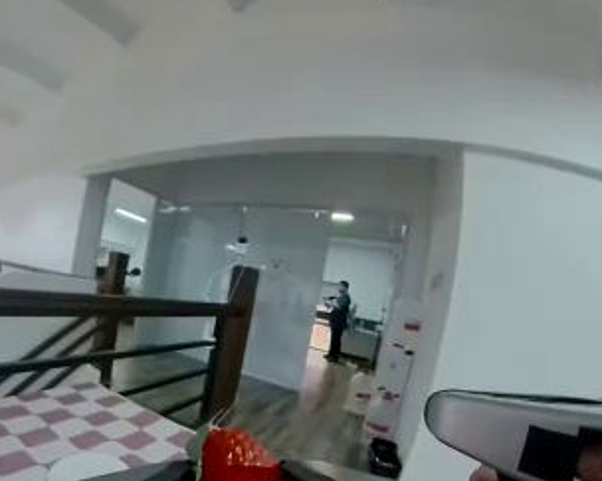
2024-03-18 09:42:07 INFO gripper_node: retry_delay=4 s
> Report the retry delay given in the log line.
The retry delay is 4 s.
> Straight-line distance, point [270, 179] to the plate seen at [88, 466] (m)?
3.72 meters.
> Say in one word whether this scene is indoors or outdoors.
Indoors
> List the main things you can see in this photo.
There is a red strawberry-like object, a checkered cloth, a dark railing, glass panels, a standing person and part of a gripper.
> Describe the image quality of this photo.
The photo is somewhat soft and low in detail, with wide-angle distortion that makes straight lines look curved.
